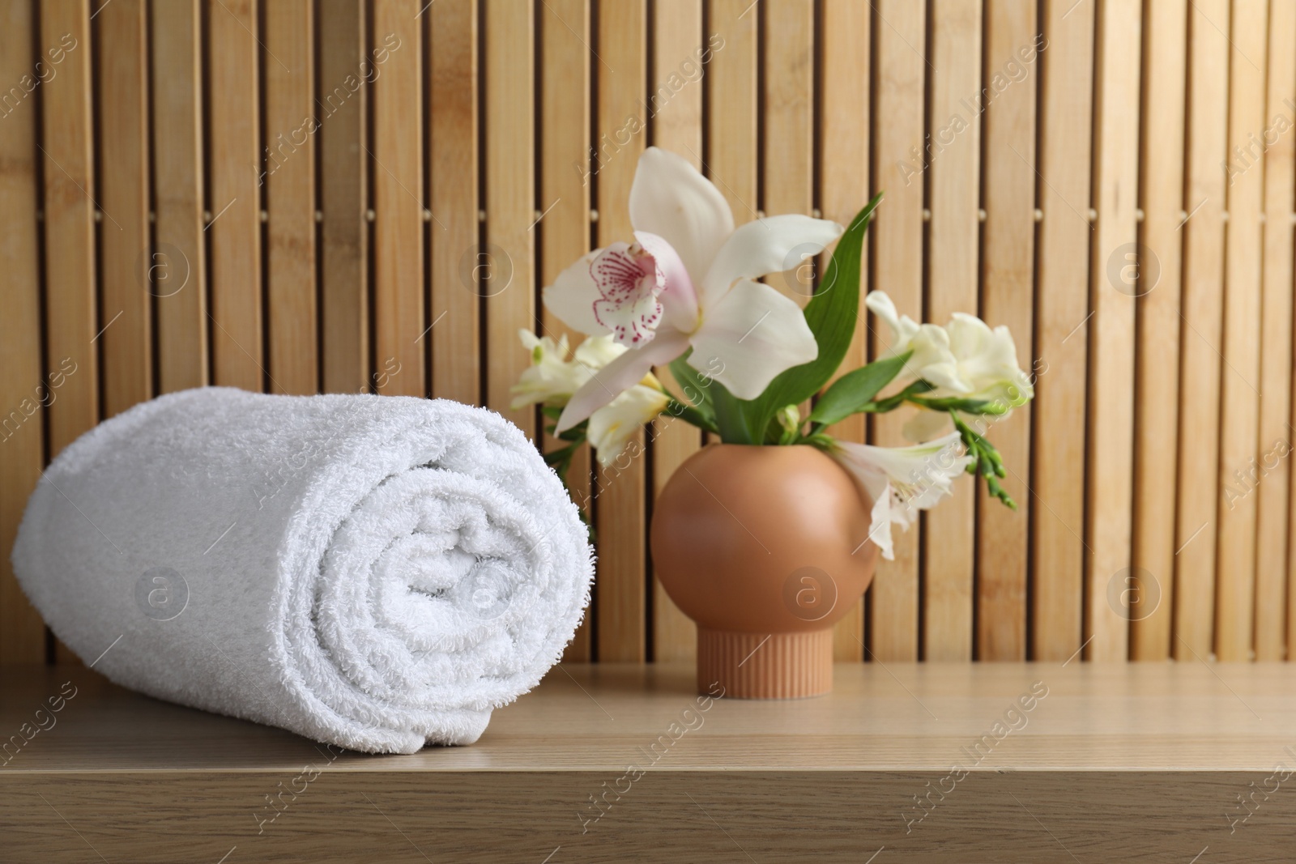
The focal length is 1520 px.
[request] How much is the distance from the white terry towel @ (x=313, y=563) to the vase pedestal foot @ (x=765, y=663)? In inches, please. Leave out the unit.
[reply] 9.1
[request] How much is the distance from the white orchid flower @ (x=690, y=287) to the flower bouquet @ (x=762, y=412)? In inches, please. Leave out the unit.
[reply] 2.8
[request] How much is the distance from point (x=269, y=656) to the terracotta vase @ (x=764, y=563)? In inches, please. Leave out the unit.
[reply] 8.9
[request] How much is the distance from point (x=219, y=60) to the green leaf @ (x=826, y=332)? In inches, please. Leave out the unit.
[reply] 13.6
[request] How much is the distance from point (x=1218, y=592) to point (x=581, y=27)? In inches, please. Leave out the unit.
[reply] 17.9
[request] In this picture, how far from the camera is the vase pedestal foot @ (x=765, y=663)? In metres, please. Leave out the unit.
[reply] 0.708
